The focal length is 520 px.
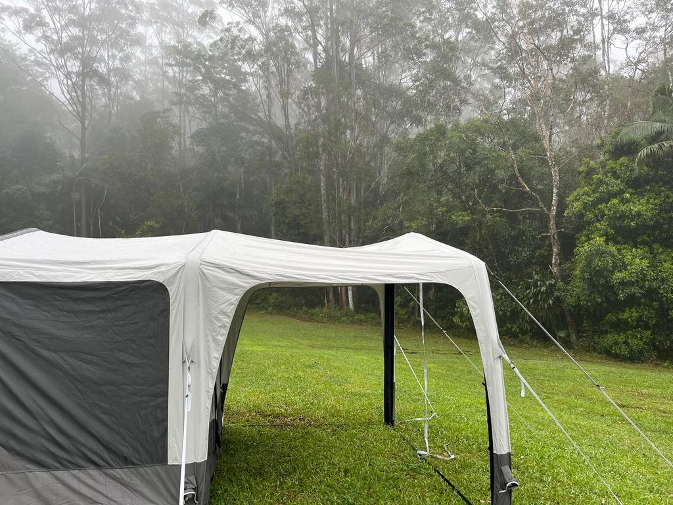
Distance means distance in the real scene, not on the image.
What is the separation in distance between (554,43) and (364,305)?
472 inches

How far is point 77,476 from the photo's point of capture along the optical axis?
11.5ft

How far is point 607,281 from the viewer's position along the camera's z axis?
13.6m

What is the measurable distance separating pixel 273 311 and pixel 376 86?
11.6 metres

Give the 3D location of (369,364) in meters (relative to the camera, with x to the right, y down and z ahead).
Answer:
(0.72, 2.44, 11.27)

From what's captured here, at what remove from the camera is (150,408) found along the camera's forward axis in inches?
141

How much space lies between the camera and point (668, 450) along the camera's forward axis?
19.1 feet

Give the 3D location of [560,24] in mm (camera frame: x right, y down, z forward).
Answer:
(8364, -8486, 19312)

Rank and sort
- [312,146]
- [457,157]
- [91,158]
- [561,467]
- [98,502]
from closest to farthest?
[98,502] → [561,467] → [457,157] → [312,146] → [91,158]

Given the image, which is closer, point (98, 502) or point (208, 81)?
point (98, 502)

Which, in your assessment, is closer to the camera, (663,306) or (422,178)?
(663,306)

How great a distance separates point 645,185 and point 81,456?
15.1 meters

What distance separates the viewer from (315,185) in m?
23.5

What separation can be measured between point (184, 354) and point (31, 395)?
1.09 meters

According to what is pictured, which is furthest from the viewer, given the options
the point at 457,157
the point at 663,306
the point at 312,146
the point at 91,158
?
the point at 91,158

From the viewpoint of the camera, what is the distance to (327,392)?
797cm

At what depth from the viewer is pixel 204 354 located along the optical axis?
11.6 feet

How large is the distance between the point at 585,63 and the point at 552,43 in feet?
6.18

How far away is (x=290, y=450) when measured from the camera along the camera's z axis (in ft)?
17.1

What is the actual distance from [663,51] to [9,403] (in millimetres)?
24845

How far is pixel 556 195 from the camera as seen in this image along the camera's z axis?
1581cm

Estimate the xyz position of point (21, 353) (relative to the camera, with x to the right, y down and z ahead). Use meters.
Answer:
(-2.18, 0.70, 3.59)

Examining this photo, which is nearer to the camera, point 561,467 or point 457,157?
point 561,467
